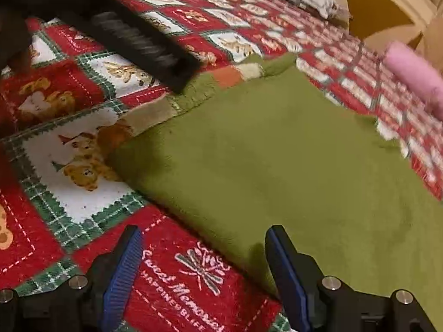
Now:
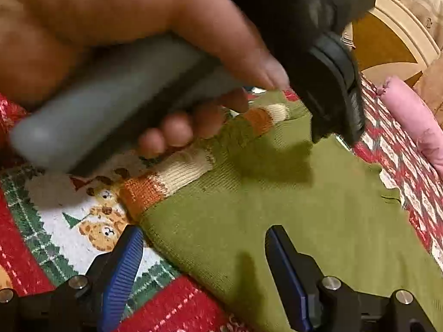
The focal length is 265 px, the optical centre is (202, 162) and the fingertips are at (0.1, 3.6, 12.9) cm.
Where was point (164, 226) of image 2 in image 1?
[133, 164]
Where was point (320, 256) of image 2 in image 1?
[311, 202]
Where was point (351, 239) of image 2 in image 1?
[345, 185]
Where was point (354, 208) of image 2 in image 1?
[348, 157]
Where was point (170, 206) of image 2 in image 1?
[138, 146]
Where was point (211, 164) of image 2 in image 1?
[175, 110]
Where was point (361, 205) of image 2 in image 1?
[356, 154]
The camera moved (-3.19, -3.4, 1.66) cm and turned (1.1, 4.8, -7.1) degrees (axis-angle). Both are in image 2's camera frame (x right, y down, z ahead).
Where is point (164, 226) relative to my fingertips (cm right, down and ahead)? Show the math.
Match in image 1: (133, 164)
Lens distortion: small
Without the rotation = (133, 164) rotated by (-1.1, -4.8, 7.1) degrees = (109, 159)
Shift in y = 159 - 226 = -67 px
Pixels from centre = 159 - 162 = -3 px
Depth = (focal length * move down - pixels from centre * move ahead) / shift = (265 * (-3.4) - (-3) * 1.66) / (-67) = (-901 - (-4.98)) / (-67) = -896.02 / (-67) = 13.4 cm
Right of the camera ~ -2.0 cm
Down from the camera ~ 3.4 cm
Offset = (right, down, depth) - fingertips = (-2.0, 3.4, 13.4) - (0.1, 3.6, 12.9) = (-2.1, -0.2, 0.5) cm
Between the fingers? maybe
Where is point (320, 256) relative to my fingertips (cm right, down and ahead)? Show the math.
Match in image 1: (311, 202)
Lens distortion: too large to triangulate
Depth by eye ~ 15.2 cm
Right of the camera ~ 7.7 cm
Down from the camera ~ 6.1 cm
Offset = (right, down, depth) - fingertips = (7.7, 6.1, 15.2) - (0.1, 3.6, 12.9) = (7.6, 2.5, 2.3) cm
Between the fingers? no
